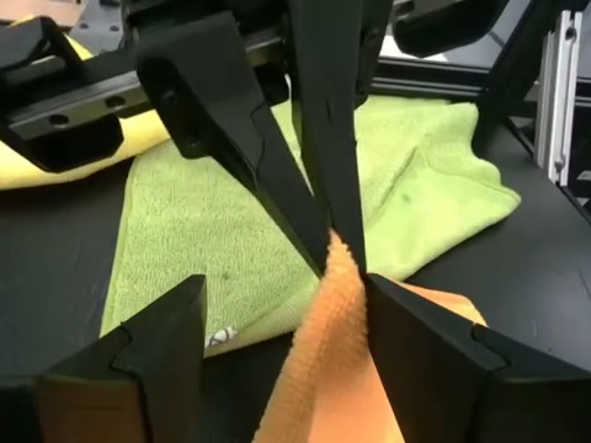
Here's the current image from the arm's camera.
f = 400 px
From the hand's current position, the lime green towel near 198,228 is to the left.
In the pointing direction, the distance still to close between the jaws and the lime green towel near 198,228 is 5.8in.
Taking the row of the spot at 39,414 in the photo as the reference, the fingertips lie above it.
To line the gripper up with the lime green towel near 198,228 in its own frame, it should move 1.7in left and 1.4in down.
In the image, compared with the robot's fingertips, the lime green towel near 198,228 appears higher.
